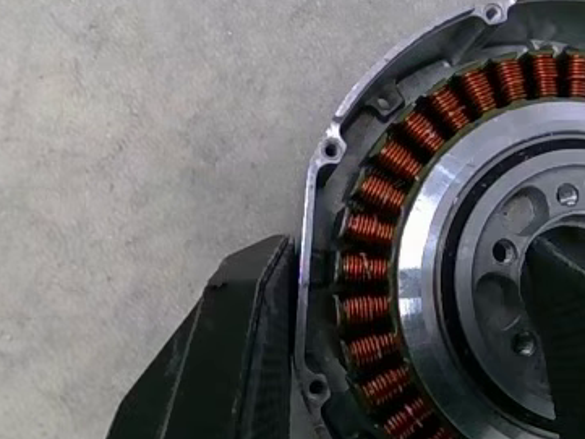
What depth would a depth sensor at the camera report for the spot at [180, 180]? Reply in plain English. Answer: Roughly 12.0 centimeters.
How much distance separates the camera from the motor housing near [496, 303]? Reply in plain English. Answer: 10.1 centimeters or so.
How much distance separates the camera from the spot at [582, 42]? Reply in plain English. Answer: Maybe 11.8 centimeters.
